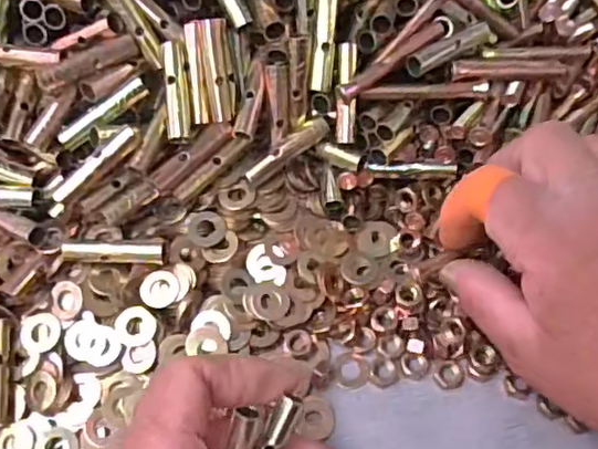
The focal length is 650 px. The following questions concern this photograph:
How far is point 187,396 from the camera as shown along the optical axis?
21.7cm

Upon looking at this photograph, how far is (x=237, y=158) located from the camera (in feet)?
0.988

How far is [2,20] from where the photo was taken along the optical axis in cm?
30.7

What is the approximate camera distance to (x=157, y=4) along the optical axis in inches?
11.73

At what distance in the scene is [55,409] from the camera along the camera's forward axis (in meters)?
0.269

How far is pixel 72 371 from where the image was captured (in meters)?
0.274

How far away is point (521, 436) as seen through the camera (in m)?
0.267

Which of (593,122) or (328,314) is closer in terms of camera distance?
(328,314)

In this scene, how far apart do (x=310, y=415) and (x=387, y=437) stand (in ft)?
0.110

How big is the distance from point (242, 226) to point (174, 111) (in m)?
0.059

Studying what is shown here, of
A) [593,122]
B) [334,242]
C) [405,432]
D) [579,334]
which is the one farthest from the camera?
[593,122]

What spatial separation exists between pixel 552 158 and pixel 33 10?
23.0 centimetres

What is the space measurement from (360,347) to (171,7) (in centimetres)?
17.5

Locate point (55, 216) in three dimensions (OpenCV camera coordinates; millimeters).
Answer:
(-107, -4, 292)

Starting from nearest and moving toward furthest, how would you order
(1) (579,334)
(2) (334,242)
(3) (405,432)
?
(1) (579,334)
(3) (405,432)
(2) (334,242)

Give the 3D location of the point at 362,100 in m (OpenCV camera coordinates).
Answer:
(0.028, -0.055, 0.292)

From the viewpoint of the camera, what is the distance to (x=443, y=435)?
10.58 inches

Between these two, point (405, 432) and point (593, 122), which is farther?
point (593, 122)

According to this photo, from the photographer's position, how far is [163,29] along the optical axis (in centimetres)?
29.5

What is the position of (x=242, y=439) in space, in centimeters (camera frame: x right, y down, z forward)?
(-1.9, 7.3, 22.2)

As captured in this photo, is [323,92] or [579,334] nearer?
[579,334]

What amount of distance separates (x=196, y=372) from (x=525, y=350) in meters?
0.121
